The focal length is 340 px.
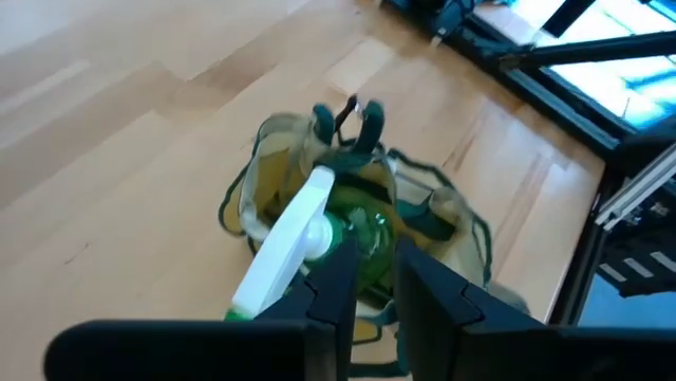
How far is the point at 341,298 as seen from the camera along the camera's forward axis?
67mm

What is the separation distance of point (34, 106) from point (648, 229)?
791 mm

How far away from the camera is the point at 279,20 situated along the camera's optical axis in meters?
0.449

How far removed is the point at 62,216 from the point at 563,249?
52.7 centimetres

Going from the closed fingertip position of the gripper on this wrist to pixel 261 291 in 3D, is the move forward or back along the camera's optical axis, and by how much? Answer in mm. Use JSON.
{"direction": "forward", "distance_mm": 42}

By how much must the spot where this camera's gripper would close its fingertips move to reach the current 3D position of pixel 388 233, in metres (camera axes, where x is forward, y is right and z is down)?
(0.117, 0.021, 0.007)

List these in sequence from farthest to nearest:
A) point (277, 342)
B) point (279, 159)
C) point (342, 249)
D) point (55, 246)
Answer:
point (55, 246) > point (279, 159) > point (342, 249) > point (277, 342)

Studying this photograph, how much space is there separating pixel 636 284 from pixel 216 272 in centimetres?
67.1

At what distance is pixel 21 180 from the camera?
0.988 ft

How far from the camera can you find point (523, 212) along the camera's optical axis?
1.368ft

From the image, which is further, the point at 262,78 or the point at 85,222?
the point at 262,78

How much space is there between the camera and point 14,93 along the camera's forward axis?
1.084ft

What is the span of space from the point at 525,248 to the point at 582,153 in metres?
0.194

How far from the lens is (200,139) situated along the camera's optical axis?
0.356m

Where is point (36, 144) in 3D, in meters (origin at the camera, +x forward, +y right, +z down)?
(0.316, -0.285, -0.046)

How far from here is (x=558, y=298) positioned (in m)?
0.380

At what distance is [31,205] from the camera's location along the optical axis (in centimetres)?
29.5

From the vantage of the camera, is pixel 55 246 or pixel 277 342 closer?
pixel 277 342

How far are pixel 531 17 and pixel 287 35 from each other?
0.434 meters

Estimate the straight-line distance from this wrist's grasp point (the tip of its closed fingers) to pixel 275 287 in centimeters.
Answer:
6.5

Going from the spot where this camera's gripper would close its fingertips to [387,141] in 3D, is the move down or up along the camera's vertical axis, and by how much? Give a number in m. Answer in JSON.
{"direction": "up", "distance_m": 0.082}

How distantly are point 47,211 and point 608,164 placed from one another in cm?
66.8

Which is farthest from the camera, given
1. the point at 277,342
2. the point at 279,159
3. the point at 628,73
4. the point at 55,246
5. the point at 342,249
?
the point at 628,73

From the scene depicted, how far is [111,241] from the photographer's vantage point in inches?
11.74

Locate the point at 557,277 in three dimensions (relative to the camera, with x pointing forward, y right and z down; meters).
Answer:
(0.391, 0.249, 0.097)

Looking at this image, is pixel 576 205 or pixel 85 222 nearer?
pixel 85 222

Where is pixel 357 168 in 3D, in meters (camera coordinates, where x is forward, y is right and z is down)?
(0.215, 0.010, -0.016)
